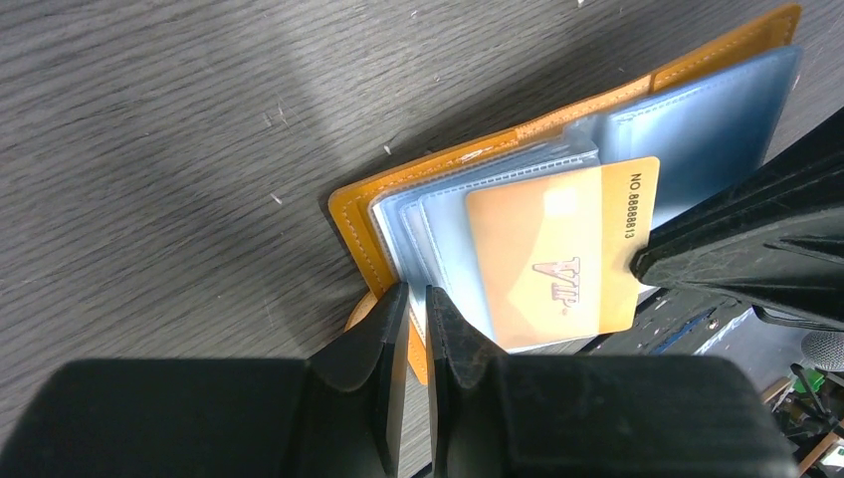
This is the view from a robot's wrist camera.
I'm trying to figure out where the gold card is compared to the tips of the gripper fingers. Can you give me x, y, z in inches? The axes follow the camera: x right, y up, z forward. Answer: [1.8, 0.9, -0.8]
